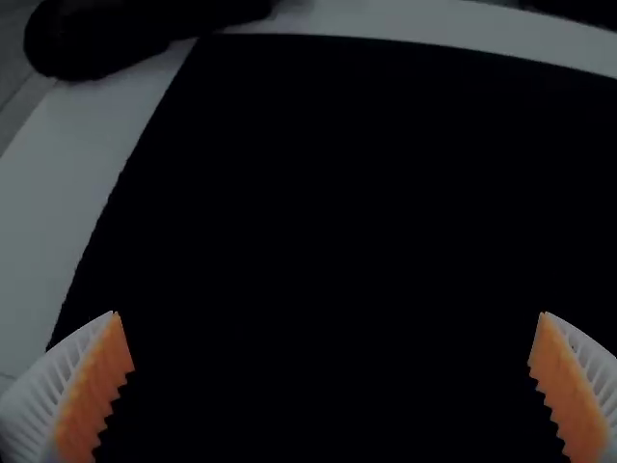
[request] Which has the larger distance to the camera, pixel [22, 89] or pixel [138, 112]?
[reply] Pixel [22, 89]
[request] Which has the larger distance to the camera, pixel [6, 153] or pixel [63, 443]?
[reply] Pixel [6, 153]
[request] Which has the larger distance to the camera, pixel [92, 235] or pixel [37, 376]?
[reply] Pixel [92, 235]
